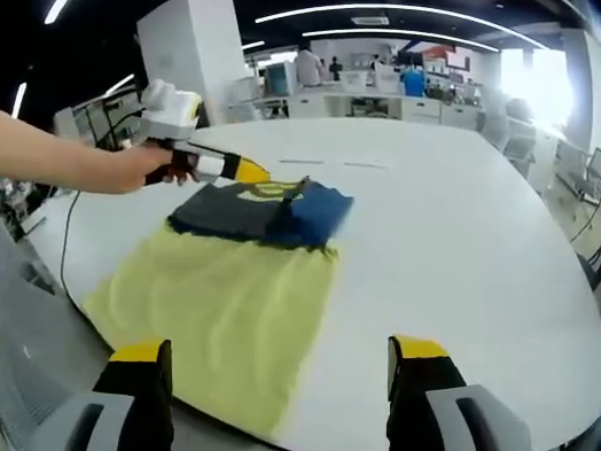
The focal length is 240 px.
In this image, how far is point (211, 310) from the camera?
26.4 cm

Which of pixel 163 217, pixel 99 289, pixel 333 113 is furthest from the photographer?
pixel 333 113

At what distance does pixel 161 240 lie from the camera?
0.393 meters

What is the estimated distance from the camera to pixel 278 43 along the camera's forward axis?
5861mm

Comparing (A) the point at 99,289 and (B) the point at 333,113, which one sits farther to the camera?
(B) the point at 333,113

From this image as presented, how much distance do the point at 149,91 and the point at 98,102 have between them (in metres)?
8.120

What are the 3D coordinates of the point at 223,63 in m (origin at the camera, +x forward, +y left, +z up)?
(2.595, 0.969, 2.178)

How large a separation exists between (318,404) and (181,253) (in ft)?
0.998

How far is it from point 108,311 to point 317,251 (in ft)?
1.070

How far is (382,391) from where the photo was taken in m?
0.170

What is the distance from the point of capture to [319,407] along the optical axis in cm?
16.6

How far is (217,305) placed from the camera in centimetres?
27.0

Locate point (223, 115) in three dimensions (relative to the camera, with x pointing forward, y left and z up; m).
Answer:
(2.815, 0.975, 1.447)

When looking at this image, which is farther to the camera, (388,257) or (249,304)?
(388,257)

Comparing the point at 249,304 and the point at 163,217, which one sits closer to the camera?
the point at 249,304

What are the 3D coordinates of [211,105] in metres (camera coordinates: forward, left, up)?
(2.605, 1.066, 1.513)

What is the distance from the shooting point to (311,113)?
2.342 metres

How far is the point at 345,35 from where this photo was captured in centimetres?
590.5

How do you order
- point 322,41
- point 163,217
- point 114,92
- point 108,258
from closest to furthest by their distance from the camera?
point 108,258, point 163,217, point 114,92, point 322,41

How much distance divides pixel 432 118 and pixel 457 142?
1.584m

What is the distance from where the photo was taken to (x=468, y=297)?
234 millimetres

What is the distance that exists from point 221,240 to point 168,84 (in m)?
0.250

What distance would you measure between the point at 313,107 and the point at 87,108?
22.953 ft
